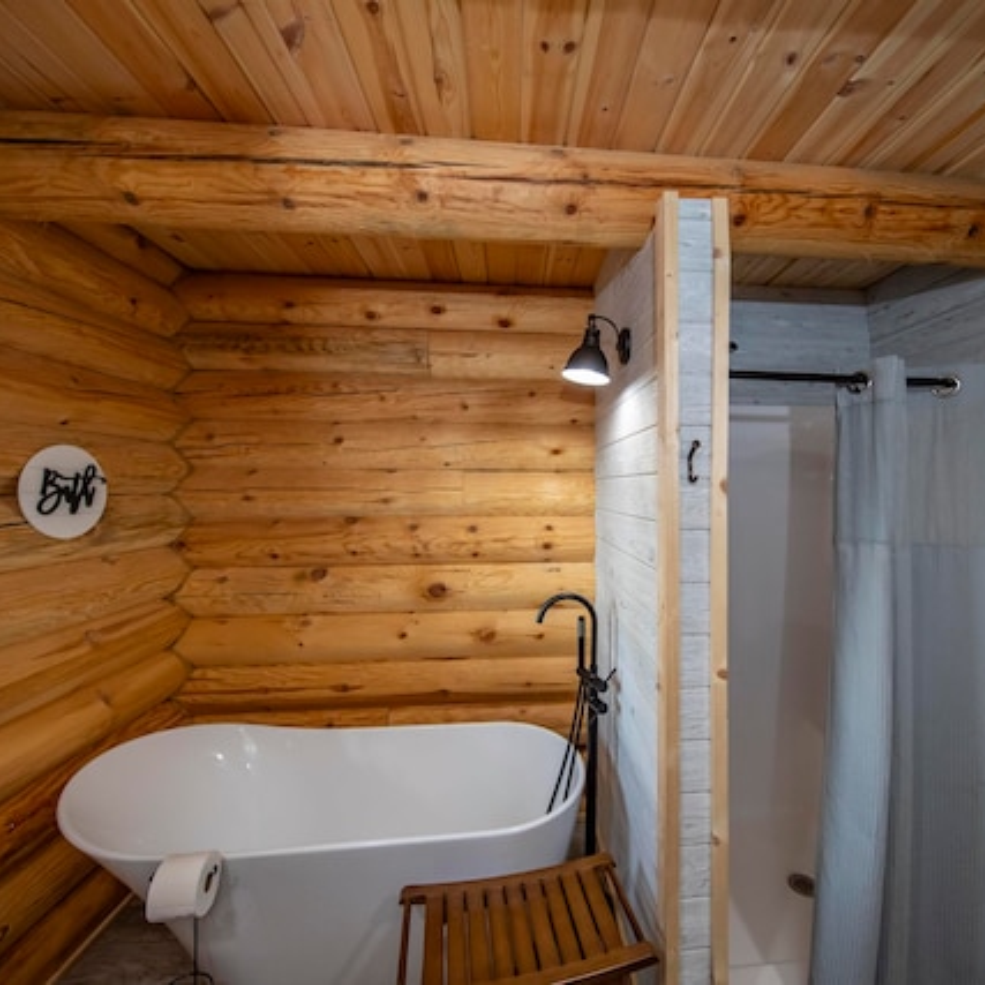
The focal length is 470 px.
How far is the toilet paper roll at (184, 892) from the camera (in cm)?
114.8
